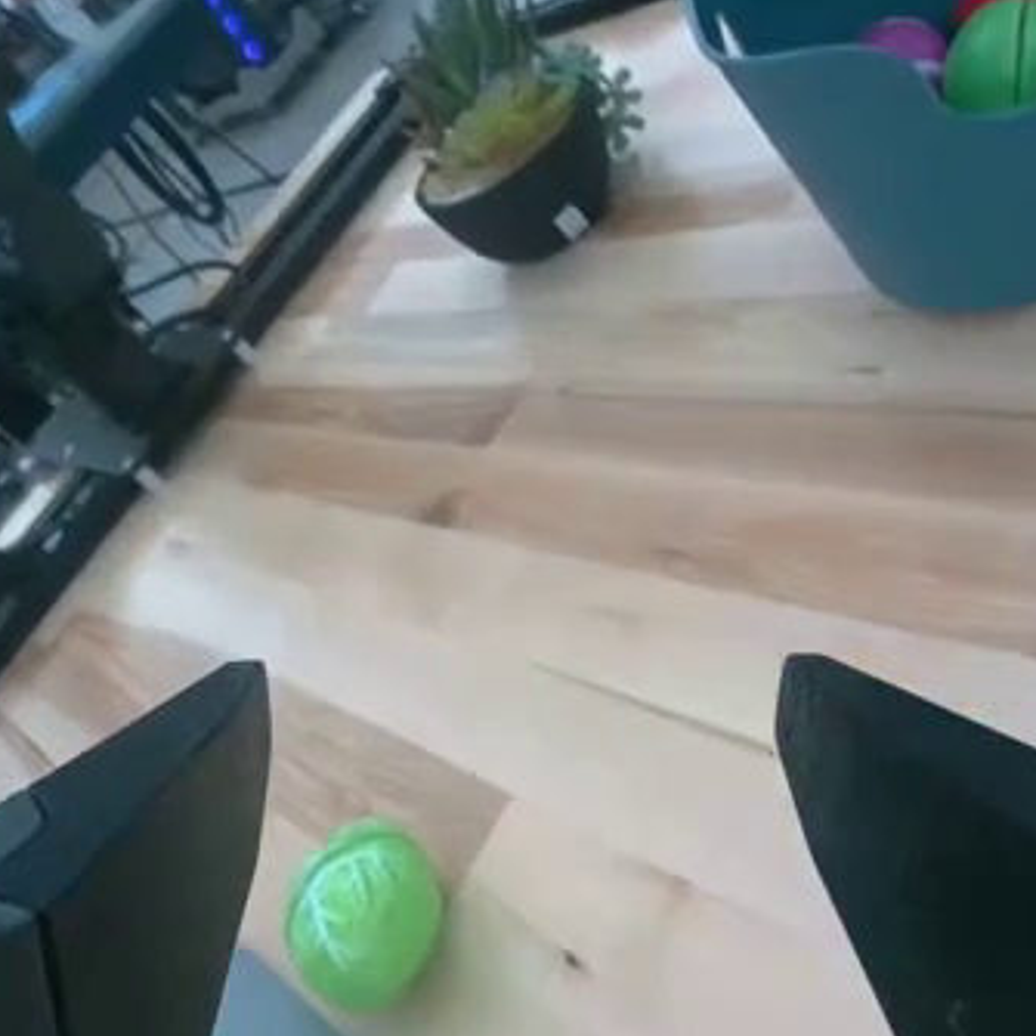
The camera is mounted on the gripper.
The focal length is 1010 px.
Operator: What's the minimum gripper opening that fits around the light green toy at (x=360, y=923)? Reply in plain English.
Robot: The true width of the light green toy at (x=360, y=923) is 45mm.
